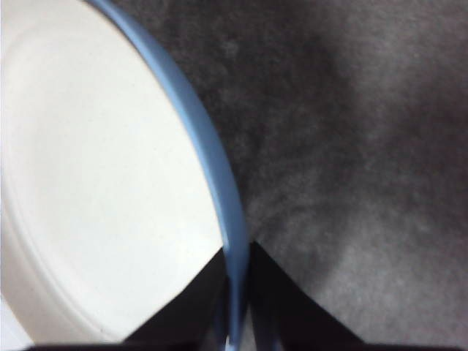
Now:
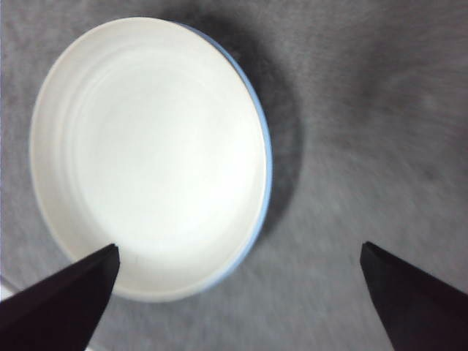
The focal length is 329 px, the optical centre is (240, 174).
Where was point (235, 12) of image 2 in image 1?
out of view
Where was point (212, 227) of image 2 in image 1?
hidden
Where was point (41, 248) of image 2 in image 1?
hidden
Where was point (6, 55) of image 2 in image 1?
out of view
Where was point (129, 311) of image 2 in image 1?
out of view
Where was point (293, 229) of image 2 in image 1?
hidden
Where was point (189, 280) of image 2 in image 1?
out of view
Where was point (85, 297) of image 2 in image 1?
on the gripper
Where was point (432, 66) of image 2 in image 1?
out of view
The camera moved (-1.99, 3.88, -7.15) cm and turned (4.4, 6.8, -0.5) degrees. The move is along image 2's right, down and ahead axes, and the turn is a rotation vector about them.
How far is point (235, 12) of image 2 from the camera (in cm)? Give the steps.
In image 1: out of view, so can't triangulate
Depth by eye ≈ 22.3 cm
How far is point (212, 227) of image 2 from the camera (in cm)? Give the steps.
In image 1: hidden, so can't triangulate
Depth by eye ≈ 24.1 cm
